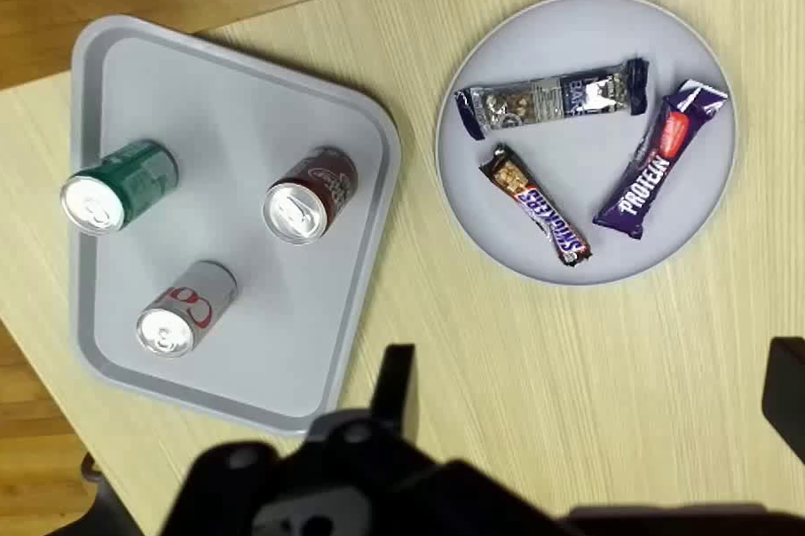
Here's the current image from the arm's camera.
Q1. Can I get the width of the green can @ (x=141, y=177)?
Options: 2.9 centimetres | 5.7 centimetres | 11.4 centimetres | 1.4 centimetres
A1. 5.7 centimetres

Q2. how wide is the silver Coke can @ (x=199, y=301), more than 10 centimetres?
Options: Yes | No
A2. No

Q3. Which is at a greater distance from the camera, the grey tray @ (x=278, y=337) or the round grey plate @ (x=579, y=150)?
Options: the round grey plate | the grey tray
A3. the grey tray

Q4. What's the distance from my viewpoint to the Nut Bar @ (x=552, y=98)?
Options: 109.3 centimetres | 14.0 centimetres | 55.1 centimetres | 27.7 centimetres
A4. 55.1 centimetres

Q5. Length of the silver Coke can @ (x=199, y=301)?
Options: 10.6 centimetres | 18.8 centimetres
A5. 10.6 centimetres

